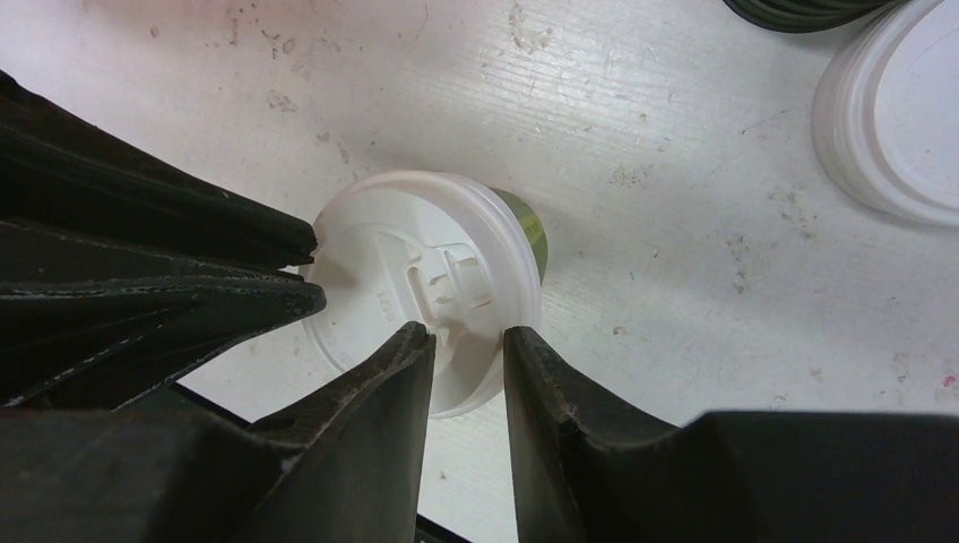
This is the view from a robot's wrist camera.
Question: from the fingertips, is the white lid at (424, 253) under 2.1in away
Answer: Yes.

